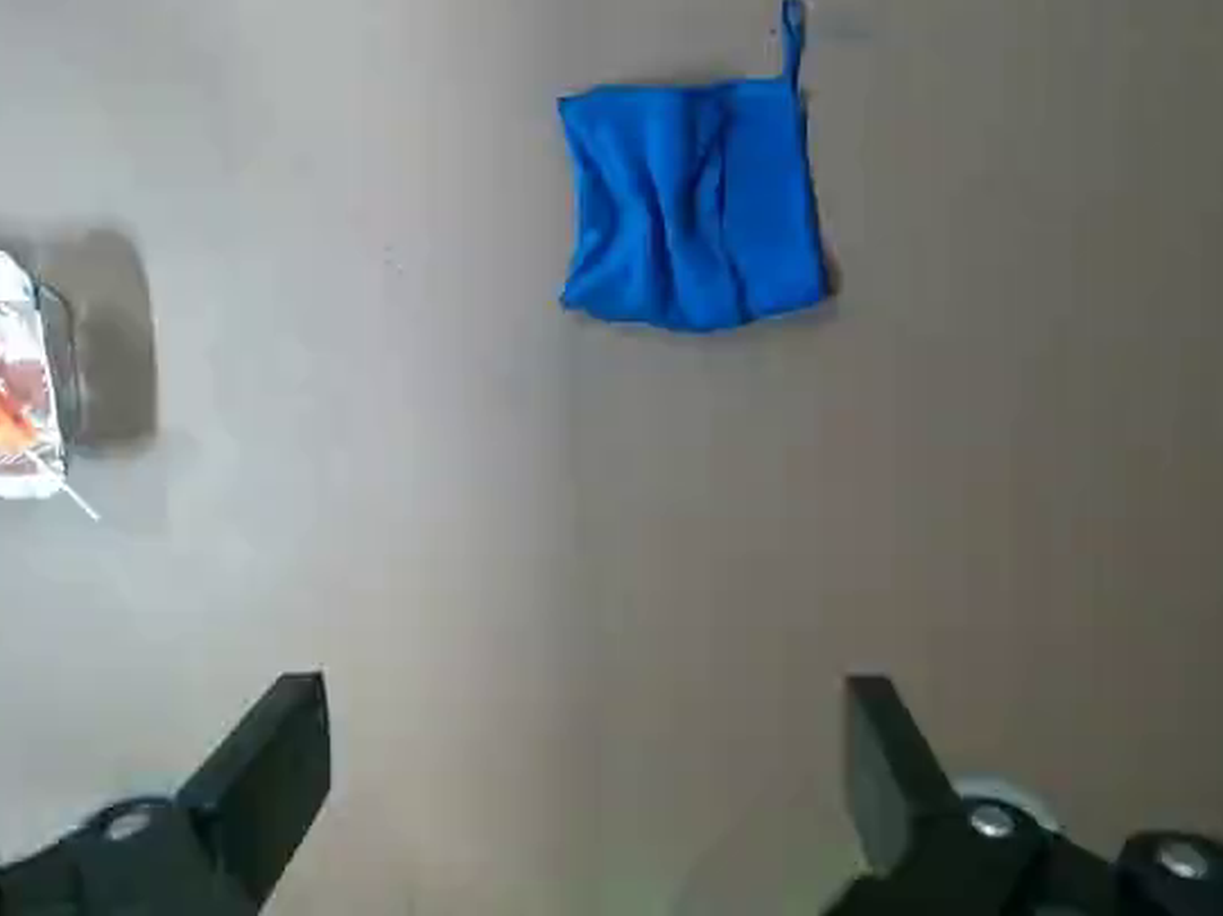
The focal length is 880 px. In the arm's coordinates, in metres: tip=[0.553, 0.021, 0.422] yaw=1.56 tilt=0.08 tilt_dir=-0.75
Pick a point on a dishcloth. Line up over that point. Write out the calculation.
Dishcloth: at (697, 204)
Going straight down, the gripper lands at: (665, 348)
Offset right in the image: about 0.020 m
Offset up in the image: about 0.091 m
Image right, in the arm's axes = (cos(yaw), sin(yaw)) = (cos(1.56), sin(1.56)) = (0.011, 1.000)
Image up, in the arm's axes = (-sin(yaw), cos(yaw)) = (-1.000, 0.011)
Move = offset right * image right + offset up * image up = 0.020 * (0.011, 1.000) + 0.091 * (-1.000, 0.011) = (-0.091, 0.021) m
New position = tip + move = (0.553, 0.021) + (-0.091, 0.021) = (0.462, 0.042) m
Length of the move = sqrt((-0.091)^2 + 0.021^2) = 0.093 m
Lined up already (within 0.02 m)? 0.093 >= 0.02, so no
